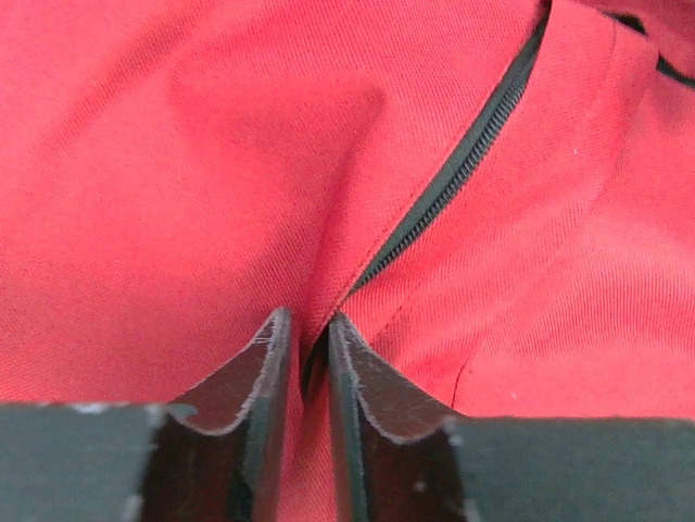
Estimate depth: the black zipper near x=452, y=179. (Unit: cm) Roughly is fine.

That's 14 cm.

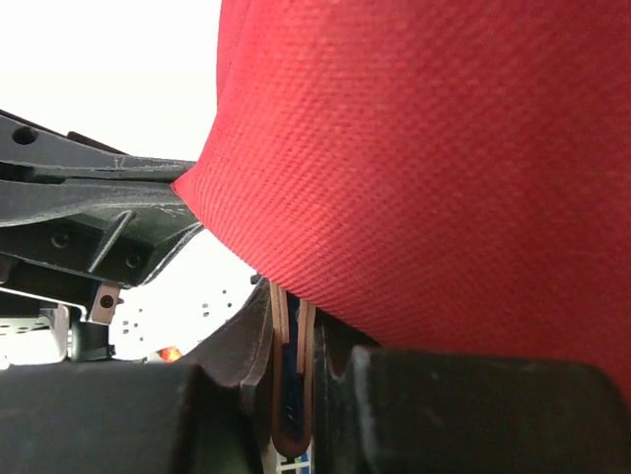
Estimate depth: the lifted red fabric near x=492, y=178. (Unit: cm) Roughly is fine.

That's 9 cm.

